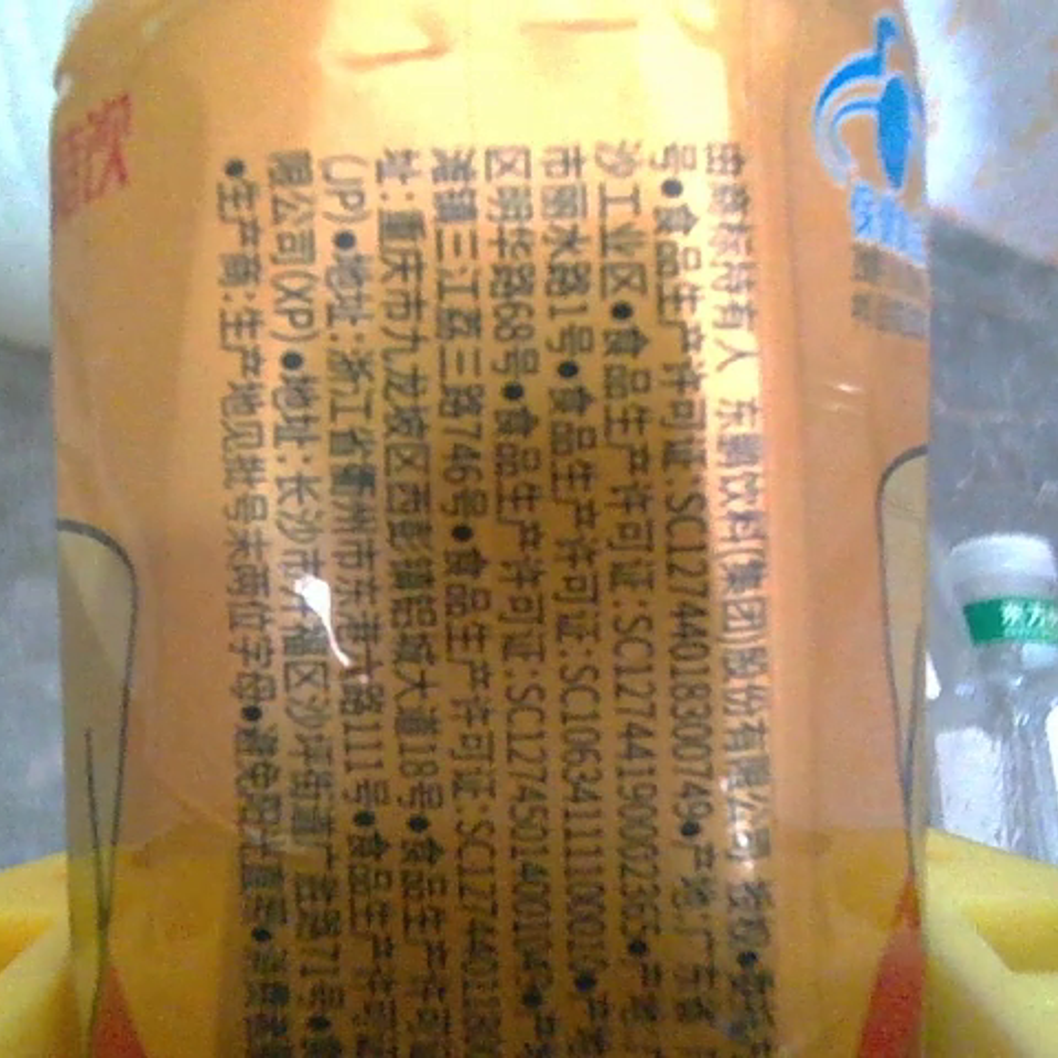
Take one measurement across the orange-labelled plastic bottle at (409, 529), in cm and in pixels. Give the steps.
Actual size: about 7.0 cm
Endpoints: (60, 529), (926, 529)
Size in the image = 926 - 60 = 866 px
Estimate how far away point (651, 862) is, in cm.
6.3
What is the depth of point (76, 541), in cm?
6.8
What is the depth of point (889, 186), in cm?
6.9
